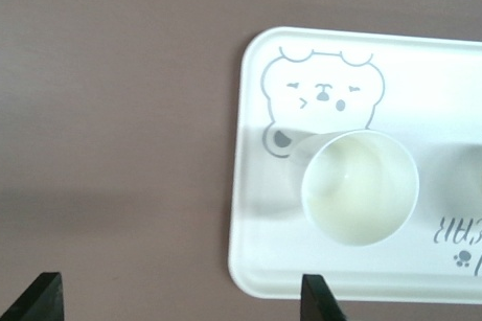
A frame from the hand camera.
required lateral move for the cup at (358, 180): Right.
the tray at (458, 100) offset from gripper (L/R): 22.3 centimeters right.
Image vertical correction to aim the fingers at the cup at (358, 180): Up.
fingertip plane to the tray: 18.5 centimeters.
